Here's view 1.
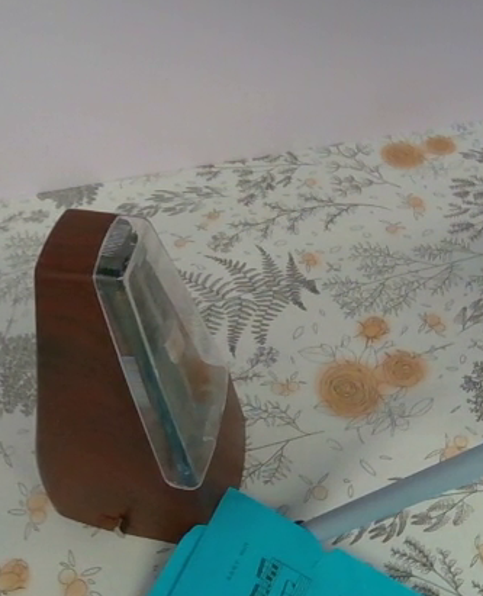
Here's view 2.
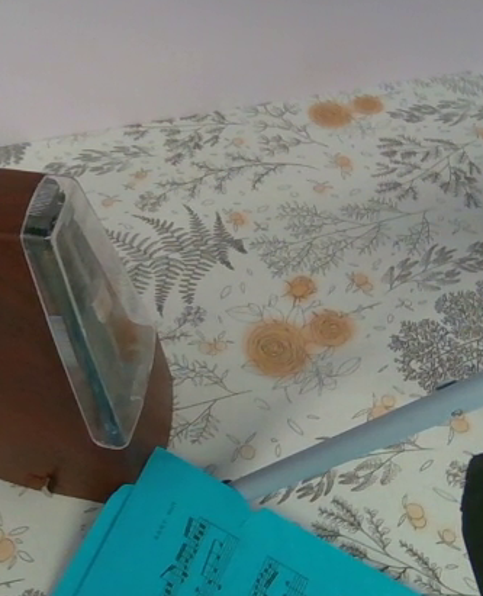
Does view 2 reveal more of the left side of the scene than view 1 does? no
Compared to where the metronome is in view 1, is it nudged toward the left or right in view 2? left
